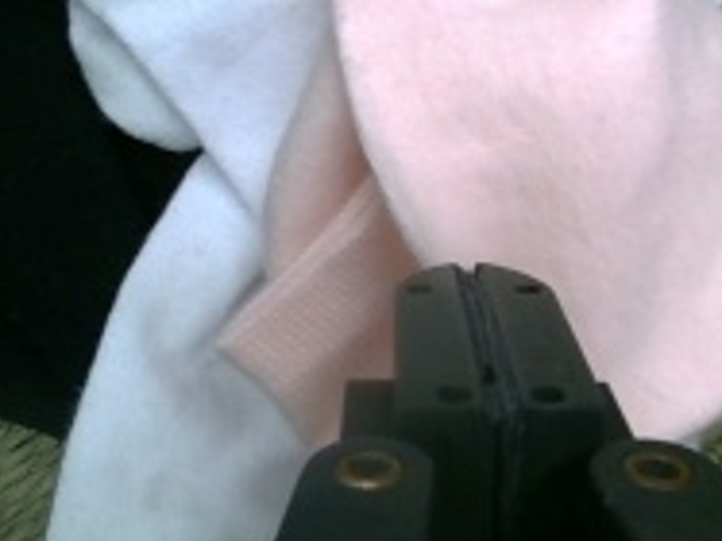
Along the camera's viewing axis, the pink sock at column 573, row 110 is 10.9 cm out.
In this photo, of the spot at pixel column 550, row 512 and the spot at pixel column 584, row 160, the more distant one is the spot at pixel column 584, row 160.
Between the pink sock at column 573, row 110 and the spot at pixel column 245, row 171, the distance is 6.1 cm.
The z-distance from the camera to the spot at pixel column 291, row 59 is 14.7 cm.
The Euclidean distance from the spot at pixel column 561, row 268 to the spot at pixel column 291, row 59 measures 6.3 cm.
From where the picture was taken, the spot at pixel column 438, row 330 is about 9.4 cm away.
